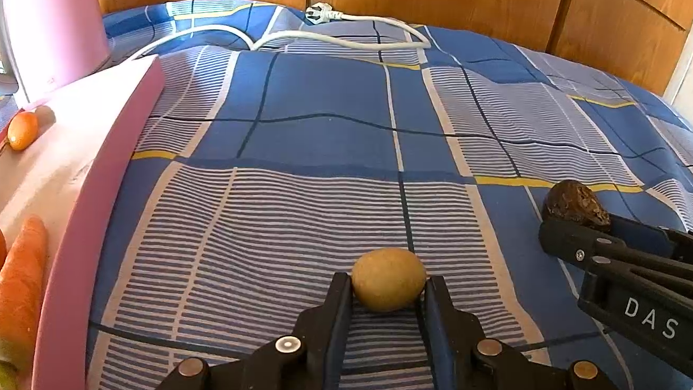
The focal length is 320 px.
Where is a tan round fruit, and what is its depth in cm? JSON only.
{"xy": [388, 278], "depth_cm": 10.7}
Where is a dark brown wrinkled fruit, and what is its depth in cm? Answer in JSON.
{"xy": [569, 201], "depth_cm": 15.3}
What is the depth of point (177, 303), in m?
0.10
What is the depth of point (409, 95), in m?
0.25
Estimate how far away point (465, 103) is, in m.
0.26
